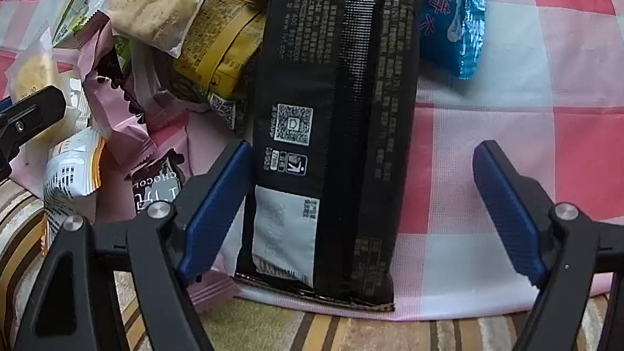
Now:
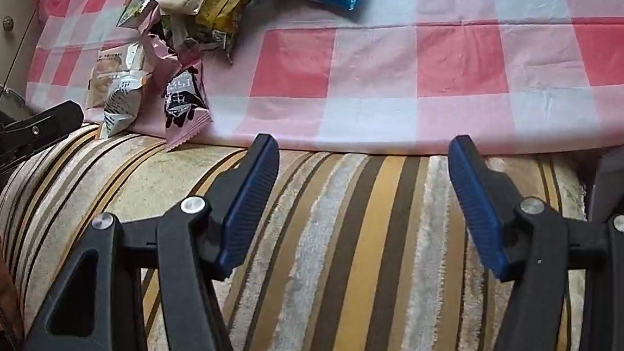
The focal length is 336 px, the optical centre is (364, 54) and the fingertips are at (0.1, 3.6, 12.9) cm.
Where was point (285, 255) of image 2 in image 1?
out of view
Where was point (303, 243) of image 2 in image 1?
out of view
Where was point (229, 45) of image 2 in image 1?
[242, 122]
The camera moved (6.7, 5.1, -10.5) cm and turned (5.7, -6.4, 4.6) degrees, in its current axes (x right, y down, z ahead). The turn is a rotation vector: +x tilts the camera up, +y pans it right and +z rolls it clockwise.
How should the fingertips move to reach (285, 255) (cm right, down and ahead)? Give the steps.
Same point in image 1: out of view, so can't triangulate
Estimated depth ≈ 11.3 cm
Right of the camera ≈ -3.1 cm
Down from the camera ≈ 8.0 cm
Offset = (right, down, depth) - fingertips = (-3.1, 8.0, 11.3) - (0.1, 3.6, 12.9) = (-3.2, 4.4, -1.6) cm
Between the fingers? no
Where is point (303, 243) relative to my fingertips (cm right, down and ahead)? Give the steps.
Same point in image 1: out of view, so can't triangulate
Estimated depth ≈ 11.6 cm
Right of the camera ≈ -2.4 cm
Down from the camera ≈ 7.5 cm
Offset = (right, down, depth) - fingertips = (-2.4, 7.5, 11.6) - (0.1, 3.6, 12.9) = (-2.5, 3.9, -1.3) cm
Between the fingers? no
